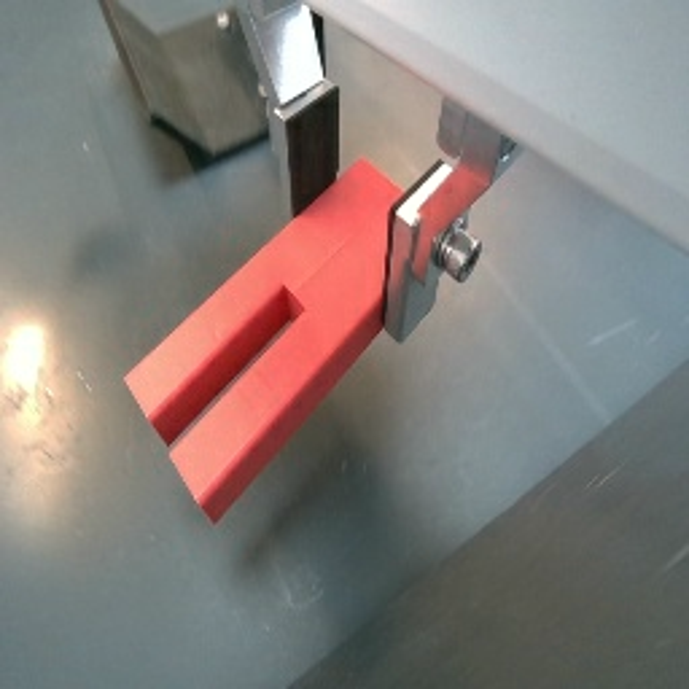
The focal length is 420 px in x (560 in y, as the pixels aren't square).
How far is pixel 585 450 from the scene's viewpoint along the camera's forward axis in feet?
0.533

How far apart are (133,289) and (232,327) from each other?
102mm

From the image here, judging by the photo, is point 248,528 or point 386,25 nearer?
point 386,25

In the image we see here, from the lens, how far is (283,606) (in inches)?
5.88

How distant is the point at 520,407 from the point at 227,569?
0.130 metres

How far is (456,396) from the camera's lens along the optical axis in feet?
0.603

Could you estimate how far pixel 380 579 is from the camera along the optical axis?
0.501 feet

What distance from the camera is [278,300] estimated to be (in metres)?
0.146

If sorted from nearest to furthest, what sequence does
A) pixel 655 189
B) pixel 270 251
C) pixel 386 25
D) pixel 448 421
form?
pixel 655 189, pixel 386 25, pixel 270 251, pixel 448 421

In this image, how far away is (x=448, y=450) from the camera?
6.83 inches

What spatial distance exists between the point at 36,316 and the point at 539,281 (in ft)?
0.826

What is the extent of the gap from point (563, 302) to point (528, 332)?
24 mm

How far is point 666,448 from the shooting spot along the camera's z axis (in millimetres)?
144

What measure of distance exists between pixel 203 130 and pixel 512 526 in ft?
0.758

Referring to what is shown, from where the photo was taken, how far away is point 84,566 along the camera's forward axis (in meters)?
0.156

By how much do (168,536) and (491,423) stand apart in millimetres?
135

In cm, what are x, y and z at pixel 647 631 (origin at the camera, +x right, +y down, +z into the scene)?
(7.3, 5.1, 9.9)

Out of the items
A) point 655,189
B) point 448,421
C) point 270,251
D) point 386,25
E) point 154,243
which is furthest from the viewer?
point 154,243

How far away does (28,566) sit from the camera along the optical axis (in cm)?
15.6

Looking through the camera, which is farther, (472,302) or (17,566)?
(472,302)

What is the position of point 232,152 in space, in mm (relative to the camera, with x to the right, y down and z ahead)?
(-64, -88, 256)

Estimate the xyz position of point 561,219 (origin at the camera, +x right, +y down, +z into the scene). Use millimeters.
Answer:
(123, -52, 229)

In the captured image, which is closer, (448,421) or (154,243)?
(448,421)
